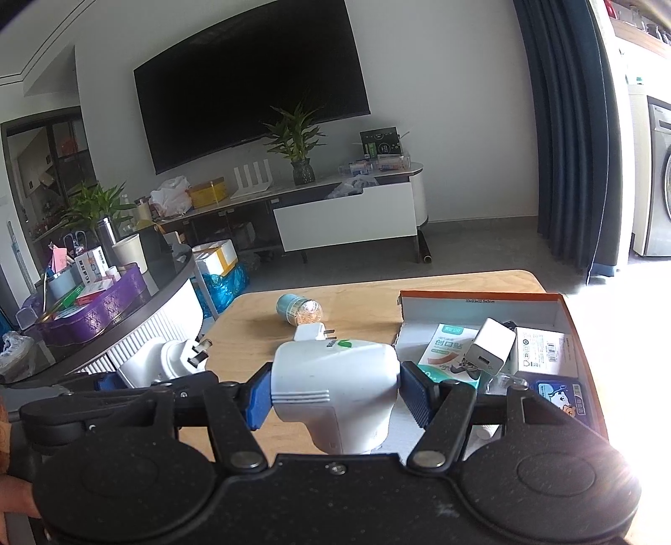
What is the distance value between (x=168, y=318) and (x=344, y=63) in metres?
1.36

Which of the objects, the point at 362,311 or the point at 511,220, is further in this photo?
the point at 511,220

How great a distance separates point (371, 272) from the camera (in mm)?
1420

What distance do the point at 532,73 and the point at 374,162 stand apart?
933 mm

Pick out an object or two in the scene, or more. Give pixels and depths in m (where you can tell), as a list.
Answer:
- small white plug [312, 333]
- teal plaster packet [451, 350]: 0.314 m
- teal toothpick jar [299, 309]: 0.444 m
- white cube charger [490, 352]: 0.276 m

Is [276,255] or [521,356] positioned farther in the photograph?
[276,255]

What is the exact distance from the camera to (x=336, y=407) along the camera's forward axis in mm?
114

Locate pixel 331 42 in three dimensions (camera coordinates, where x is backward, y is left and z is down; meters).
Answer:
(-1.152, 0.035, -1.223)

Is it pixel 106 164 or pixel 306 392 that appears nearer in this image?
pixel 306 392

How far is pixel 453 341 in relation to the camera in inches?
12.77

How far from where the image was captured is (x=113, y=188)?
79.3 cm

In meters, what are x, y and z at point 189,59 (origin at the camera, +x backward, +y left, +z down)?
(-1.224, 0.834, -1.315)

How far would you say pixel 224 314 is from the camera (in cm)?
55.9

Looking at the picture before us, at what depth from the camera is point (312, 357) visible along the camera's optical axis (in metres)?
0.12

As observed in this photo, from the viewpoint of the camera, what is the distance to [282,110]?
121.8cm

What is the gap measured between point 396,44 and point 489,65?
0.47 m

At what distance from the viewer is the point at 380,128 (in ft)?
4.58

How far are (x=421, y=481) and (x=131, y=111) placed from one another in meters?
2.32
